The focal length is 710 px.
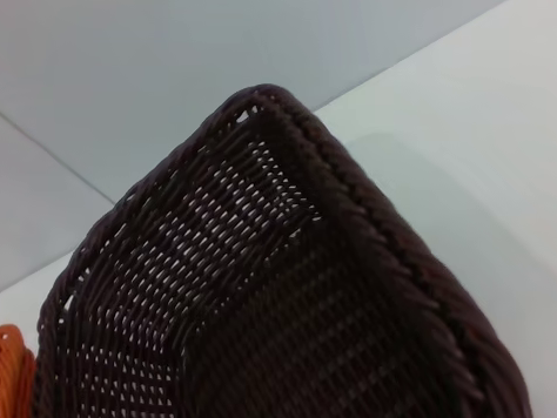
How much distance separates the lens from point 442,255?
1.256 ft

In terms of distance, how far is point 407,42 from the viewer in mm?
509

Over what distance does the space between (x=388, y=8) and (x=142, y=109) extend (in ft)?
0.670

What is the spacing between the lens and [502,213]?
375 millimetres

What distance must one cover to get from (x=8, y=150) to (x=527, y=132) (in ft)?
1.361

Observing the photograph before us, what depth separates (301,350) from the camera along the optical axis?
0.389m

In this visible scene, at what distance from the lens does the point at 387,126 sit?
19.03 inches

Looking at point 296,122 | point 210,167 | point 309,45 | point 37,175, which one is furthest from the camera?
point 37,175

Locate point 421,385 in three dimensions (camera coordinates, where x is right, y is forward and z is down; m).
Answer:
(0.065, 0.329, 0.080)

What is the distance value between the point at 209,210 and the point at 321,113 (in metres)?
0.160

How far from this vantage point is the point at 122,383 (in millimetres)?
410

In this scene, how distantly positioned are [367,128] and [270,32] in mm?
97

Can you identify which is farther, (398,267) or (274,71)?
(274,71)

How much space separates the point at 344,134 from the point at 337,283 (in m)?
0.145

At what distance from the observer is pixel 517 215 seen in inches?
14.48

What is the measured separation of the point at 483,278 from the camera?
1.170ft

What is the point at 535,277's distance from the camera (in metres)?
0.339

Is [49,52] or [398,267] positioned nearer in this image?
[398,267]

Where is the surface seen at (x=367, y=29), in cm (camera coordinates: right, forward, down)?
(6.2, 50.2, -12.6)

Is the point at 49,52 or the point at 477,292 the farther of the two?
the point at 49,52

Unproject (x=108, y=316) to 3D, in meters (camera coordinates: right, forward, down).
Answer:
(-0.102, 0.425, 0.065)

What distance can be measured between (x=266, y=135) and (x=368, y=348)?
13.0 cm

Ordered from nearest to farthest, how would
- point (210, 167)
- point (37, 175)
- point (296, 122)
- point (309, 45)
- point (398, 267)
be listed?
point (398, 267), point (296, 122), point (210, 167), point (309, 45), point (37, 175)
